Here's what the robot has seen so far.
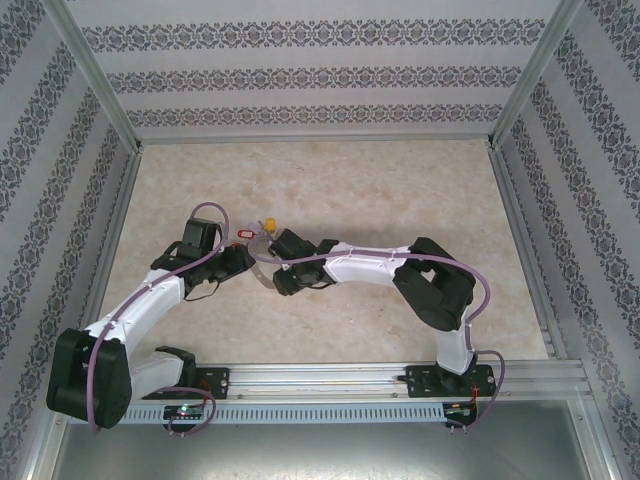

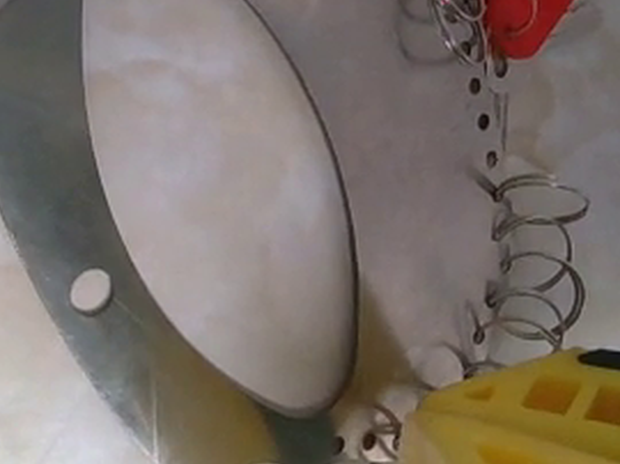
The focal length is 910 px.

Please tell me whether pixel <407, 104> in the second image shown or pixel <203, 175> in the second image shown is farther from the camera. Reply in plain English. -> It's pixel <407, 104> in the second image shown.
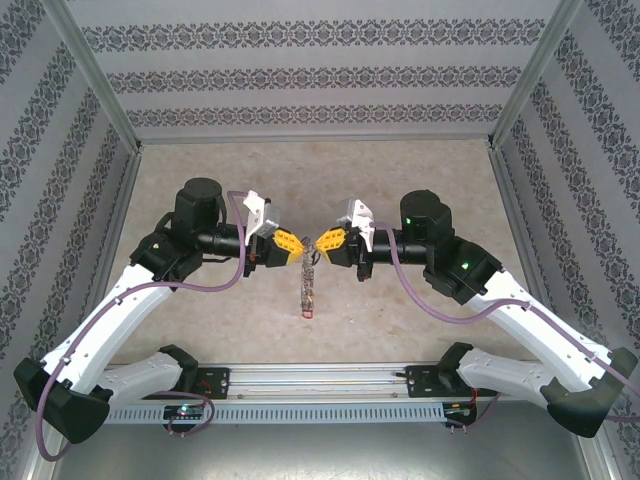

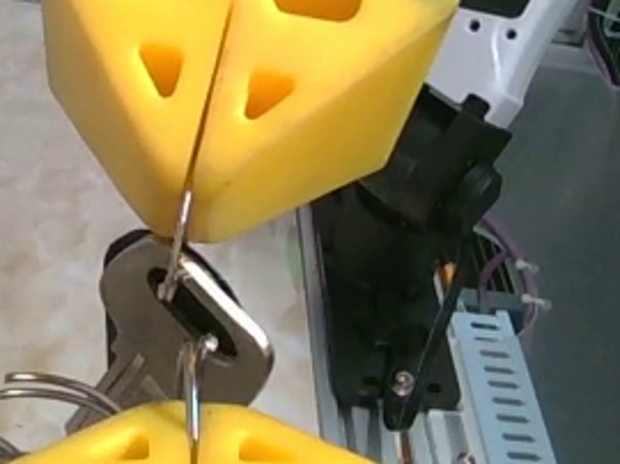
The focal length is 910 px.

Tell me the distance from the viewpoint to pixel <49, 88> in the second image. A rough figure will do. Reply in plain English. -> The camera is 16 cm from pixel <49, 88> in the second image.
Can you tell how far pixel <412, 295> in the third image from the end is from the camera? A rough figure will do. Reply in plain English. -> 23 cm from the camera.
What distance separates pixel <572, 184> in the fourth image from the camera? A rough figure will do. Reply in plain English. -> 69 cm.
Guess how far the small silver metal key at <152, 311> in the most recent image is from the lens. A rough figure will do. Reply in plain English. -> About 12 cm from the camera.
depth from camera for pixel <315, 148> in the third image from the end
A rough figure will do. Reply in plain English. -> Approximately 20 cm.
